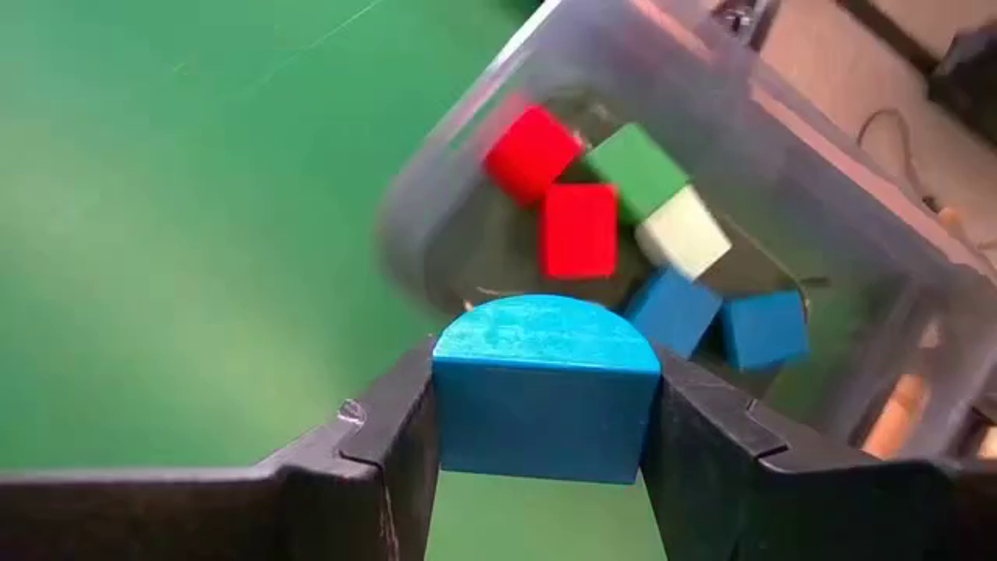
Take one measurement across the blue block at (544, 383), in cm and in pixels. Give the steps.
Actual span ≈ 3.5 cm
Edges: (537, 478), (551, 296)
Span in the image = √((551 − 537)² + (478 − 296)²) = 183 px
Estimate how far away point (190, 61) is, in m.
0.234
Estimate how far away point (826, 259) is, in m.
0.267
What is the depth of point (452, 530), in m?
0.234
